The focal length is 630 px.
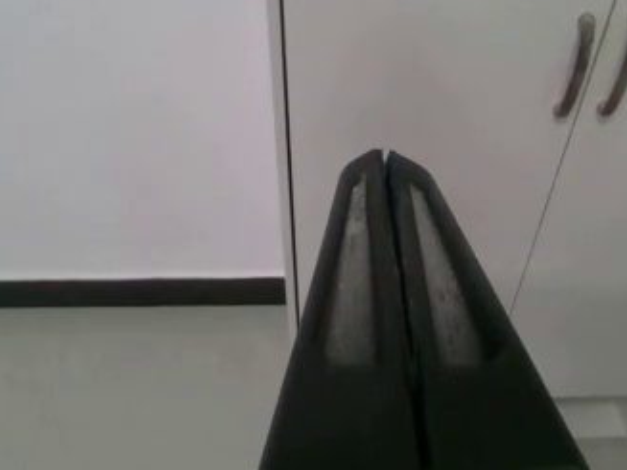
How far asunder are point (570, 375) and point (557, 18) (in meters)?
0.521

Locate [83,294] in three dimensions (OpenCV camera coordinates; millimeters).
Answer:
(-383, 98, 1070)

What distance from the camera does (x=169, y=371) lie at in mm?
1025

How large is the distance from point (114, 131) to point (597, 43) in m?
0.610

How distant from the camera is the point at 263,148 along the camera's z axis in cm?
84.1

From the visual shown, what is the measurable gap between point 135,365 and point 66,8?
0.564 metres

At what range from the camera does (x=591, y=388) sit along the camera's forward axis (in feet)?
2.728

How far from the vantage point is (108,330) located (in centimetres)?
107.2

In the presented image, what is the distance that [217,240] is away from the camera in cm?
99.6

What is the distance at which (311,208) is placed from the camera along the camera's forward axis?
0.560 metres

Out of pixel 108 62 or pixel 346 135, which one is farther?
pixel 108 62

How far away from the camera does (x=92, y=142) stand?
850 millimetres

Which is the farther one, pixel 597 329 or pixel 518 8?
pixel 597 329

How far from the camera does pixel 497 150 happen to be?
0.523 meters

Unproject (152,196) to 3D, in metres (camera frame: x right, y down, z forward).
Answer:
(-0.234, -0.057, 0.923)

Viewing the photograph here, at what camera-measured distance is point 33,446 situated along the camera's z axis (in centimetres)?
95.1

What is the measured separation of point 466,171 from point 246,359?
608 mm

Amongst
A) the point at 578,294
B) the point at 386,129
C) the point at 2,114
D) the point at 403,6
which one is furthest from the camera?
the point at 2,114

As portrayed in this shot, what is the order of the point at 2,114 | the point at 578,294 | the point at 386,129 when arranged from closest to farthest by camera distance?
the point at 386,129 → the point at 578,294 → the point at 2,114

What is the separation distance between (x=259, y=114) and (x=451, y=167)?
0.352m

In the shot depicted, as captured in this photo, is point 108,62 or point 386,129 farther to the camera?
point 108,62

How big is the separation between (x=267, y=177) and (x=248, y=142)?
68 mm

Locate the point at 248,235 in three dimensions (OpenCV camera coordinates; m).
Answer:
(-0.101, -0.001, 0.986)
